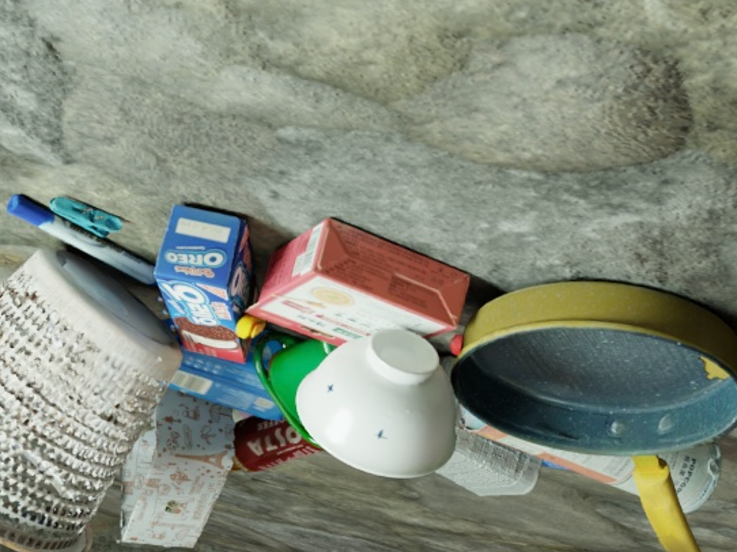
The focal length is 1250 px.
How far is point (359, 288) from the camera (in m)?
0.87
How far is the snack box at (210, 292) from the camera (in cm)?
95.7
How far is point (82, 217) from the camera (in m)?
0.93
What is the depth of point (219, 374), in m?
1.11
